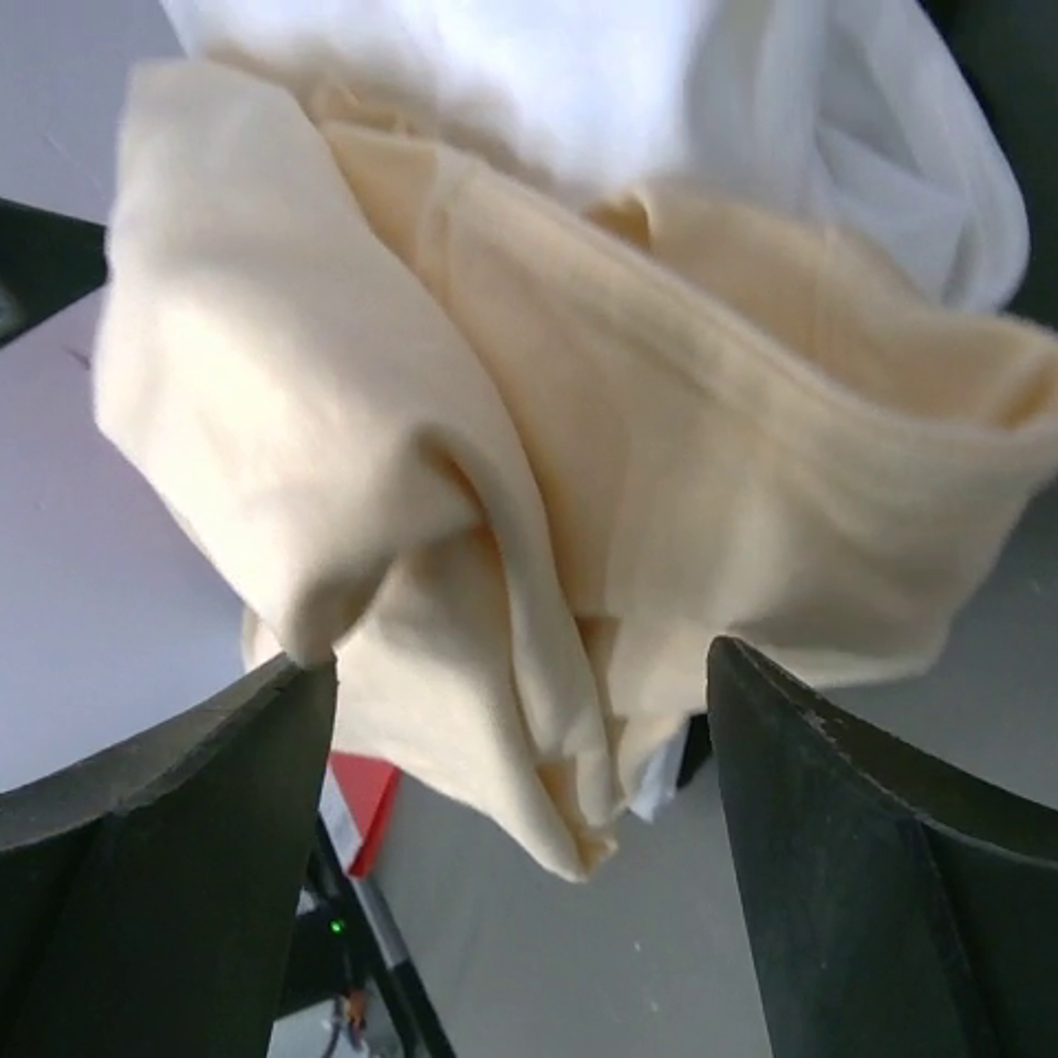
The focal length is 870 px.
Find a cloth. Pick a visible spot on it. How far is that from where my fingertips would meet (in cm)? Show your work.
Where the fingertips would meet: at (520, 654), depth ≈ 14.9 cm
Cloth: at (505, 446), depth ≈ 12.9 cm
Forward = object depth - fingertip depth = 12.9 - 14.9 = -2.0 cm
Right of the fingertips ≈ -0.2 cm
Down from the fingertips ≈ -3.4 cm
Total distance = sqrt(forward^2 + right^2 + down^2) = sqrt((-2.0)^2 + (-0.2)^2 + (-3.4)^2) = 3.9 cm
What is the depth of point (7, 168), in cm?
51.9
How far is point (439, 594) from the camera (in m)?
0.14
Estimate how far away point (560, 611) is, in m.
0.15
